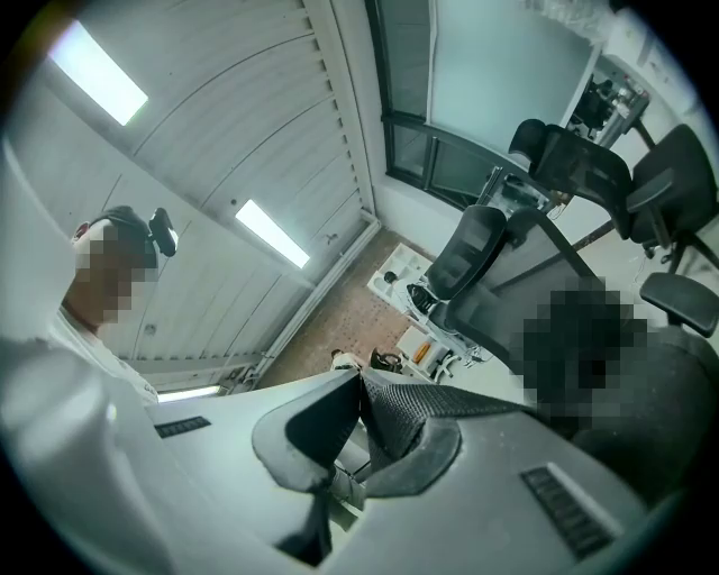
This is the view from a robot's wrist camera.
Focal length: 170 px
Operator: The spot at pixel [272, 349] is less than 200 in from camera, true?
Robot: yes
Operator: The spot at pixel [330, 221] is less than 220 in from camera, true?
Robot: yes
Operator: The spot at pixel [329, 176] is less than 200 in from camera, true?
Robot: yes
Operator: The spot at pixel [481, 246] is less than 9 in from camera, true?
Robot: no
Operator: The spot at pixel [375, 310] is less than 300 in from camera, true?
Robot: yes
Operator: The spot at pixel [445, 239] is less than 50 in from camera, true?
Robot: no
